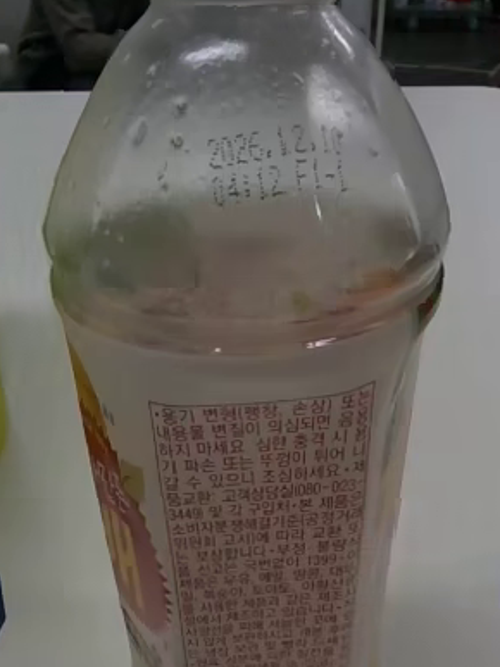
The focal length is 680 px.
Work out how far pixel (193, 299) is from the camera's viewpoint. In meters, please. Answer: 0.093 meters
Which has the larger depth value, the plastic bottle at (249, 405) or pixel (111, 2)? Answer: Pixel (111, 2)
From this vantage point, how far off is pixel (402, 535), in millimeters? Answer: 242 millimeters
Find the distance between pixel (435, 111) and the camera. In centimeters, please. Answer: 76.2 centimeters
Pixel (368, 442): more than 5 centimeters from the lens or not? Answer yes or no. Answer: Yes
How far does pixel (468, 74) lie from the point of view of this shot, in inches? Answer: 161.5 inches
